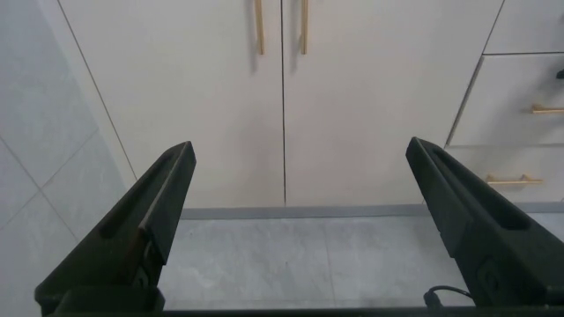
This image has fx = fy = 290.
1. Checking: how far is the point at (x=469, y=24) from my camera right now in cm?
The point at (x=469, y=24) sits 53.9 centimeters from the camera.
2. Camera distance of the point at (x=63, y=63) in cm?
The depth of the point at (x=63, y=63) is 56.6 centimeters.
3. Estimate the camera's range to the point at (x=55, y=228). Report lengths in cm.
The point at (x=55, y=228) sits 54.8 centimeters from the camera.
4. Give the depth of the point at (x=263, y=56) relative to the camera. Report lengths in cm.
Relative to the camera, the point at (x=263, y=56) sits at a depth of 57.6 centimeters.
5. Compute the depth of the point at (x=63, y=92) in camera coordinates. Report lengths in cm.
From where the picture was taken, the point at (x=63, y=92) is about 57.0 centimeters away.
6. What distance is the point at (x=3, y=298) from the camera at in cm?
The point at (x=3, y=298) appears at a camera distance of 44.9 centimeters.
